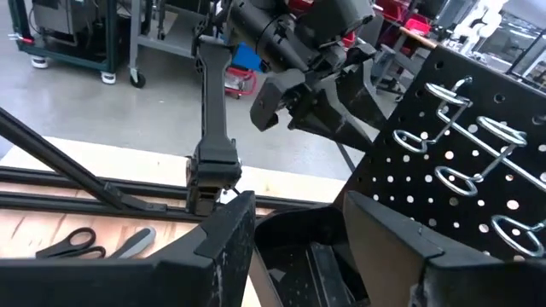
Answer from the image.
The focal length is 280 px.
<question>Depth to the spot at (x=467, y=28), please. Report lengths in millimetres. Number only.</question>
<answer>2491</answer>
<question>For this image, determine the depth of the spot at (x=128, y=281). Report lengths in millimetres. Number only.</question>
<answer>34</answer>
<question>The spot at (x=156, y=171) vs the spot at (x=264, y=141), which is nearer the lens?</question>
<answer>spot at (x=156, y=171)</answer>
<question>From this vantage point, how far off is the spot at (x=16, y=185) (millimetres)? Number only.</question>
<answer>455</answer>
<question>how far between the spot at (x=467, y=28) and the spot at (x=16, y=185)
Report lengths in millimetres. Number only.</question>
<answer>3232</answer>
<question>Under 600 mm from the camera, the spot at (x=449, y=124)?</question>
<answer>Yes</answer>
